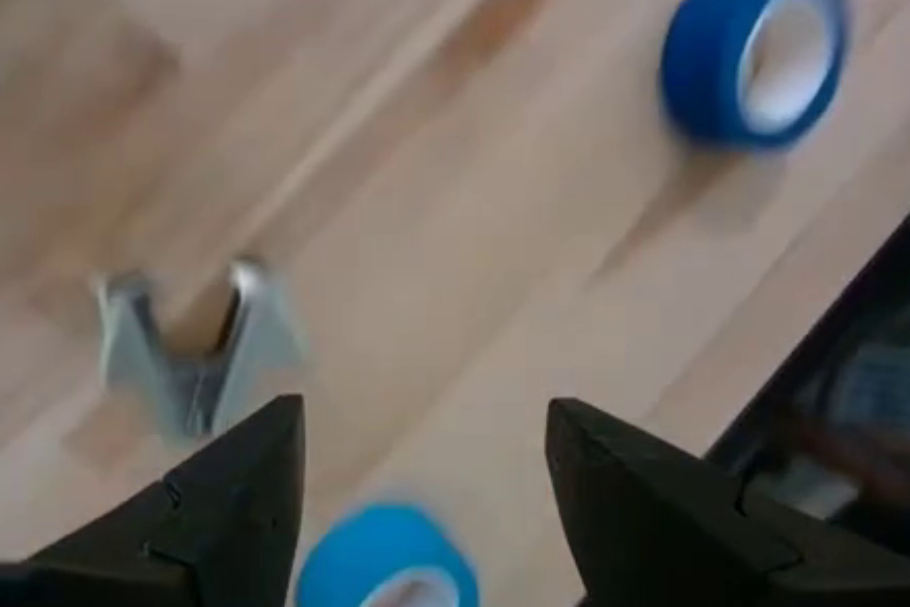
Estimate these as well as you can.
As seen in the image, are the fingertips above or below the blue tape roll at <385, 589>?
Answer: above
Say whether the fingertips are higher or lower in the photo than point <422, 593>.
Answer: higher
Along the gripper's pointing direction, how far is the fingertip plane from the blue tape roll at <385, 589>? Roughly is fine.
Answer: 8cm
